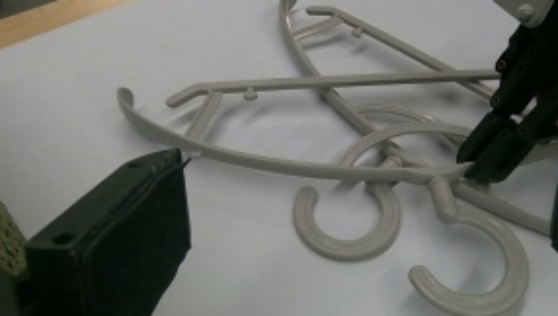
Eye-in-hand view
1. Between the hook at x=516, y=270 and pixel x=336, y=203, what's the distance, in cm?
10.9 centimetres
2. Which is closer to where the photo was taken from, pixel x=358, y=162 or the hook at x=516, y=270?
the hook at x=516, y=270
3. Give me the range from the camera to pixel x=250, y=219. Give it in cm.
26.2 centimetres
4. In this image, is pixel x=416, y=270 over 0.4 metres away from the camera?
no
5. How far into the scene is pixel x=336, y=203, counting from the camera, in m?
0.265 metres
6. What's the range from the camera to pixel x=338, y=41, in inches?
15.2 inches
